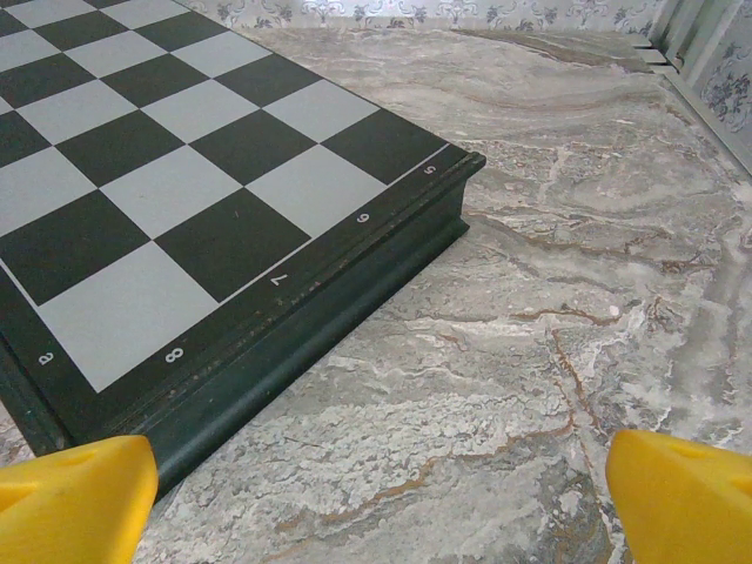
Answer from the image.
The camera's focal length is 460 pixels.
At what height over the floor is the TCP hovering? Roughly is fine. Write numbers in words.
six centimetres

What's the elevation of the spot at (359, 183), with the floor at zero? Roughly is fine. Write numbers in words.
four centimetres

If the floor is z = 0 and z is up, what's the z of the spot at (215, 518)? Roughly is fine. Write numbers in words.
zero centimetres

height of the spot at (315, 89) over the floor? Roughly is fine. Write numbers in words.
four centimetres

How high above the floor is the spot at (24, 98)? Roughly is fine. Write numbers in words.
four centimetres

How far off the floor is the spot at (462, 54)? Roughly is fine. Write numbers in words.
zero centimetres

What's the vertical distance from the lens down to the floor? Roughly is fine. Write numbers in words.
sixteen centimetres

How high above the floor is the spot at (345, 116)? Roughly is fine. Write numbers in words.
four centimetres

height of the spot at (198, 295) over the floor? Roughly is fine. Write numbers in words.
four centimetres

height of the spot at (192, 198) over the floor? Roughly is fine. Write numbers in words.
four centimetres

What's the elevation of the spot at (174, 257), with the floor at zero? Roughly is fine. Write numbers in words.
four centimetres

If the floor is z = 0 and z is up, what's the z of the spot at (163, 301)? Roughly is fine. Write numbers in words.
four centimetres

